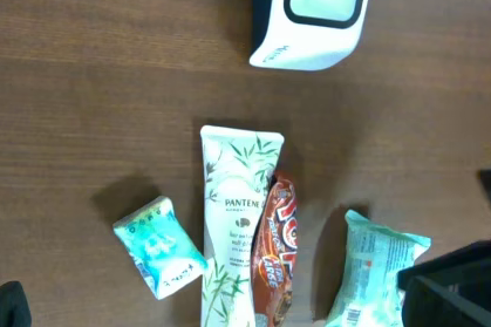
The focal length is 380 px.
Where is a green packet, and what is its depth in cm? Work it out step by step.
Pixel: (166, 257)
Opposite edges: (139, 210), (182, 285)
Apparent size = sqrt((182 - 139)^2 + (285 - 210)^2) = 86 px
Actual size ≈ 7.3 cm
Distance from the camera = focal length * actual size / apparent size = 380 * 7.3 / 86 = 32.3 cm
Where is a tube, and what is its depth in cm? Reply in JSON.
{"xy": [239, 151], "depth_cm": 34.0}
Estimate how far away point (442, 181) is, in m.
0.448
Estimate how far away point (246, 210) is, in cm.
32.8
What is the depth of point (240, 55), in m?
0.367
